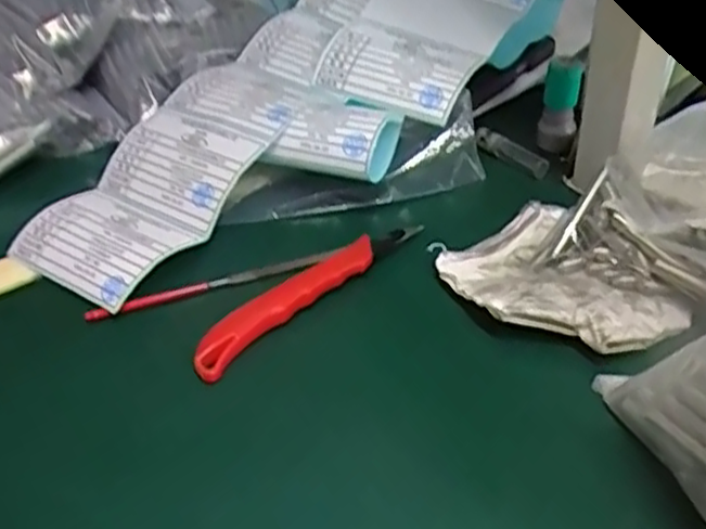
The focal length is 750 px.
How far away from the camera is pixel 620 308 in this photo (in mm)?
363

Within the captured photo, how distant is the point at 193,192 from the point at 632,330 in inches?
10.16

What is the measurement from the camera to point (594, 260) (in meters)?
0.397

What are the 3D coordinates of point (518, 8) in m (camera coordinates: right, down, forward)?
(0.124, -0.192, 0.563)

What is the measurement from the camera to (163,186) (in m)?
0.468

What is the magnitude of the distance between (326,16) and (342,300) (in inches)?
10.46

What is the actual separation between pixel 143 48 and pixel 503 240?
33.9 cm

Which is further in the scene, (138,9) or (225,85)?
(138,9)

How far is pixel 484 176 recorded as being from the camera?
19.49 inches

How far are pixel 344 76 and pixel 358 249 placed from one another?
0.151 m

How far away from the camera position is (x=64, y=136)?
1.861 ft

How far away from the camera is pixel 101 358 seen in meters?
0.383

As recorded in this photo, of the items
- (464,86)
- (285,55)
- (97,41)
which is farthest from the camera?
(97,41)

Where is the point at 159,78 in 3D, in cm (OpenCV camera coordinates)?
(-14.3, -13.8, 56.1)

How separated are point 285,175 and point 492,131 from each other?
15.0 cm

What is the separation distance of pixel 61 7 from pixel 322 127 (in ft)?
0.944

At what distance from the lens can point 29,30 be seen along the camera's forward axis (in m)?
0.619

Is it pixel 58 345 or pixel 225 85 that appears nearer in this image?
pixel 58 345

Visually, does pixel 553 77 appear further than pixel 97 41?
No

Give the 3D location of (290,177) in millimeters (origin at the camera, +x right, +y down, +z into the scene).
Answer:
(-40, -56, 482)

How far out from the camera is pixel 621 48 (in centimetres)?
40.9

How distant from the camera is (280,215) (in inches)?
18.54

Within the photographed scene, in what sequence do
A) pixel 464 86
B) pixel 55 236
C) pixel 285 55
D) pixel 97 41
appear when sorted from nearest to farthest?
pixel 55 236
pixel 464 86
pixel 285 55
pixel 97 41
